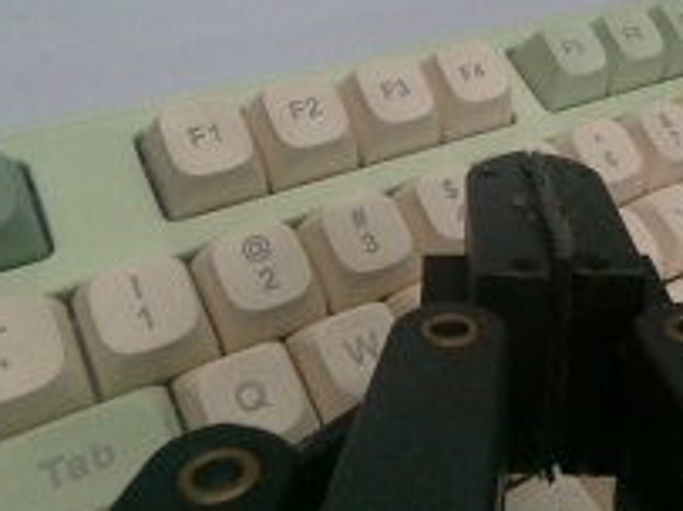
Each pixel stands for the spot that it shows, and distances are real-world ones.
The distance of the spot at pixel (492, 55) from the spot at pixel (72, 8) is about 0.12 metres.
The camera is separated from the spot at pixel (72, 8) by 0.20 metres.
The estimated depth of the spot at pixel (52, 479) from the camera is 0.10 metres.
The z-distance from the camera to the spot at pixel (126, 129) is 0.14 metres.
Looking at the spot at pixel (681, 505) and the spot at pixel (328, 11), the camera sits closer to the spot at pixel (681, 505).
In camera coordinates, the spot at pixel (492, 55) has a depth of 0.15 metres.
